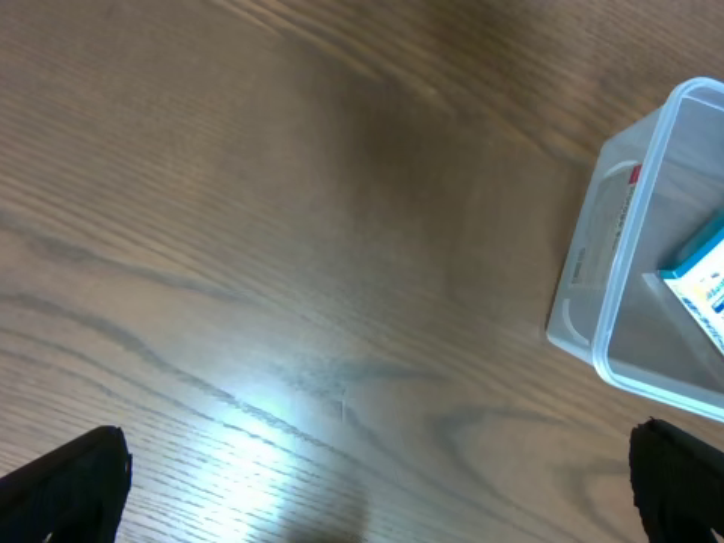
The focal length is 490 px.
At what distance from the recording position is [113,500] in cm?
9.2

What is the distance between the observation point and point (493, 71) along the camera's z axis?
0.360 m

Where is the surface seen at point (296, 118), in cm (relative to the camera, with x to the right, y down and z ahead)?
(-4.6, -10.9, 35.2)

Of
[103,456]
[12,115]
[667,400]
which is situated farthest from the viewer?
[12,115]

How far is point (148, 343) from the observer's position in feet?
1.139

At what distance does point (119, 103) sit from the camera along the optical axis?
0.346 meters

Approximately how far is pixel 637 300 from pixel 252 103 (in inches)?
12.70

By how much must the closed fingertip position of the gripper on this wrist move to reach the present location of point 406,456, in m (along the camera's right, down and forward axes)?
(0.027, 0.101, 0.261)

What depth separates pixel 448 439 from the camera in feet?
1.173

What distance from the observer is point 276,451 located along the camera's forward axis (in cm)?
35.2

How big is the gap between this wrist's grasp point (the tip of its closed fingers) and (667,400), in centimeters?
25.5

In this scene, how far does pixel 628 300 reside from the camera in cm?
36.4

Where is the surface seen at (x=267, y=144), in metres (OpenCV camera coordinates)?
(-0.066, -0.090, 0.351)

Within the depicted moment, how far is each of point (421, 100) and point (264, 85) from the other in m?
0.112

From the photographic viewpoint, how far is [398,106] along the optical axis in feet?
1.167

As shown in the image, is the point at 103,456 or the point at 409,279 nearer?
the point at 103,456

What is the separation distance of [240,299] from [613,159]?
0.287 m

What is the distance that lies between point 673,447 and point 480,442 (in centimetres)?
29.9

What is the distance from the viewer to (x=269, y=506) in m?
0.352

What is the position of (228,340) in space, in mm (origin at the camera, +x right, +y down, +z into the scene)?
(-93, 48, 350)

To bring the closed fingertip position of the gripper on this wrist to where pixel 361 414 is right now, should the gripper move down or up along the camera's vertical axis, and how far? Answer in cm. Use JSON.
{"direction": "down", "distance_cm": 6.9}

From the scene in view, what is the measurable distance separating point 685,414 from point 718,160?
19.8 centimetres

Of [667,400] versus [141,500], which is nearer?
[667,400]

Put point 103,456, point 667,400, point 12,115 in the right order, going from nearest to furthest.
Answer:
point 103,456, point 667,400, point 12,115

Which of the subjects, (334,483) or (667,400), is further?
(334,483)

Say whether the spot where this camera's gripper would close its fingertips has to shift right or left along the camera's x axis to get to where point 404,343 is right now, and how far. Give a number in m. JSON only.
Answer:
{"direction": "right", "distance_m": 0.026}

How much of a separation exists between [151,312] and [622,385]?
30.5 centimetres
